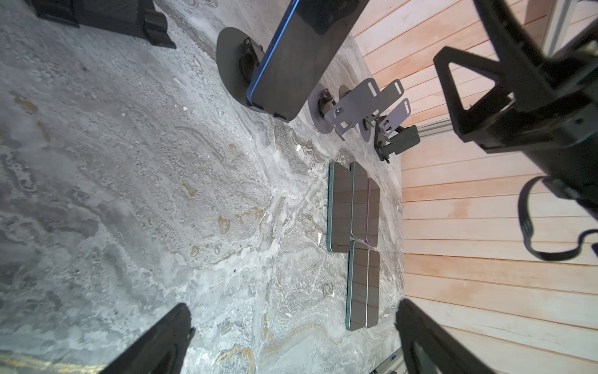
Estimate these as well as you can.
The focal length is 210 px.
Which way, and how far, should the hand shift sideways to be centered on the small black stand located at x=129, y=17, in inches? left by 4 in
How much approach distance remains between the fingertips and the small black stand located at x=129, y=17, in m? 0.11 m
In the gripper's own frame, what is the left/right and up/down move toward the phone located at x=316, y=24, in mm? right by 19 mm, then up by 126 mm
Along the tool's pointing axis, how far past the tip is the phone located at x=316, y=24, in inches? 6 in
